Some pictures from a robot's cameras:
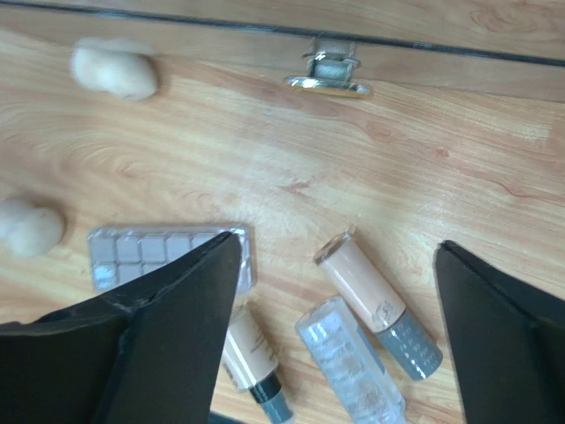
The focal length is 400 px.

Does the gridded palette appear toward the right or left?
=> left
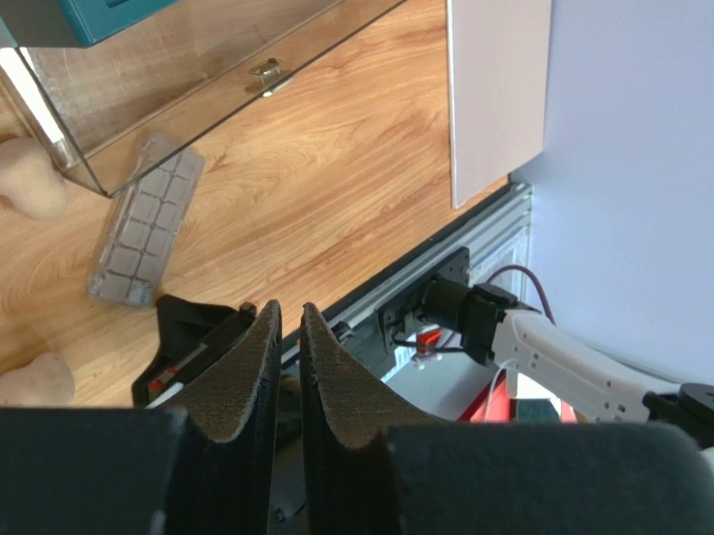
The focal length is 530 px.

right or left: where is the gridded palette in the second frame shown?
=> left
